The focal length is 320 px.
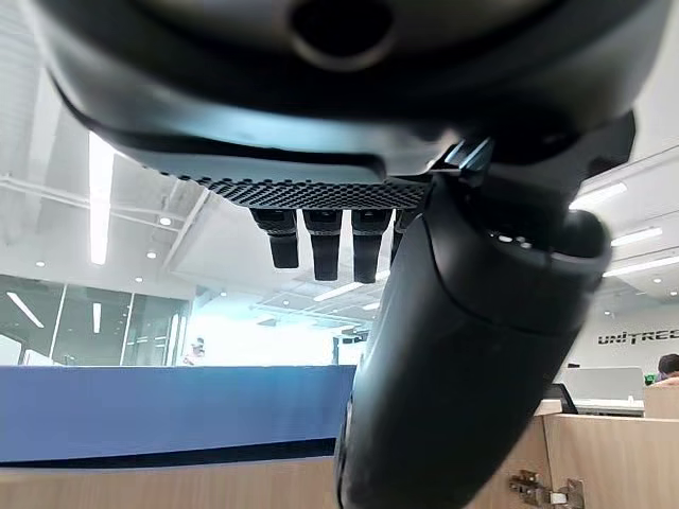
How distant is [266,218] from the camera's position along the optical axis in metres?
0.124

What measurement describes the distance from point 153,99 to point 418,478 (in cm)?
8.4

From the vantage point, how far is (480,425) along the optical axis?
0.060m

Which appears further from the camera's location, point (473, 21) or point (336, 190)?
point (336, 190)

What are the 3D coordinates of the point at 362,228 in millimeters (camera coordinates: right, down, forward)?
(4, -17, 144)

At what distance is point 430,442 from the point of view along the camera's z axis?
64mm

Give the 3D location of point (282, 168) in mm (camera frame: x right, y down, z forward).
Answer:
(-14, -19, 63)

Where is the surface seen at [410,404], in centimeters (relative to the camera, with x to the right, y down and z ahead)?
(1.1, 2.7, 6.2)

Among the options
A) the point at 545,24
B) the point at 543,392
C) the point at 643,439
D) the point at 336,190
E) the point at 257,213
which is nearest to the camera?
the point at 545,24

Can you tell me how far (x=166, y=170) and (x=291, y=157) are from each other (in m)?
0.027

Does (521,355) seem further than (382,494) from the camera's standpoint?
No

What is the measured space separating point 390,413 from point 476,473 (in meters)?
0.022

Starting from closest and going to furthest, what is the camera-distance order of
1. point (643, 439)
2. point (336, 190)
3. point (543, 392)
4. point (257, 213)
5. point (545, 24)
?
point (545, 24) → point (543, 392) → point (336, 190) → point (257, 213) → point (643, 439)

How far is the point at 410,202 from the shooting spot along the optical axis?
3.65 inches

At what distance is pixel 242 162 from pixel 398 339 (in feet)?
0.147

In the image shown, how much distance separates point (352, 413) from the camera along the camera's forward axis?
79mm

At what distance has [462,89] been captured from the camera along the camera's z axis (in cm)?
4.2

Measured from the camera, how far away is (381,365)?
65mm

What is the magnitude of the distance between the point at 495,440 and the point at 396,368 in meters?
0.023

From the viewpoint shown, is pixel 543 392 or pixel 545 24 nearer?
pixel 545 24

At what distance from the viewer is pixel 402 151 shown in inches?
2.13

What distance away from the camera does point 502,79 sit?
1.60 inches

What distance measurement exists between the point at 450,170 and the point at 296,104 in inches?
1.22
